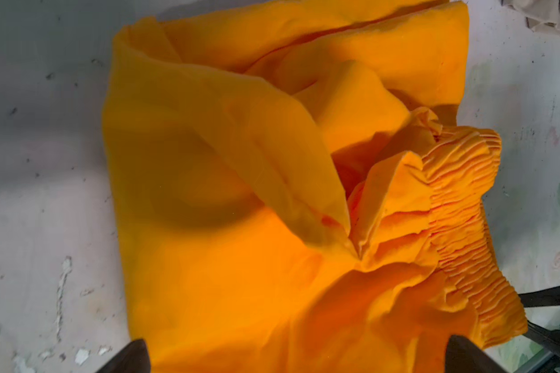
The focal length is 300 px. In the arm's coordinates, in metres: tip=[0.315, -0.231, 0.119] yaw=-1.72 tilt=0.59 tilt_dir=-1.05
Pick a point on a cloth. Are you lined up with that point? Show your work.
Cloth: at (359, 204)
Going straight down, the gripper lands at: (236, 270)
Gap right in the picture: about 0.061 m
Gap up in the picture: about 0.027 m
Picture right, in the arm's axes = (cos(yaw), sin(yaw)) = (cos(-1.72), sin(-1.72)) = (-0.149, -0.989)
Picture up, in the arm's axes = (-sin(yaw), cos(yaw)) = (0.989, -0.149)
Move = gap right * picture right + gap up * picture up = 0.061 * (-0.149, -0.989) + 0.027 * (0.989, -0.149) = (0.018, -0.064) m
Goal = tip + move = (0.315, -0.231) + (0.018, -0.064) = (0.333, -0.295) m
Length of the move = sqrt(0.018^2 + (-0.064)^2) = 0.066 m
Lined up (within 0.02 m)? 0.066 >= 0.02, so no
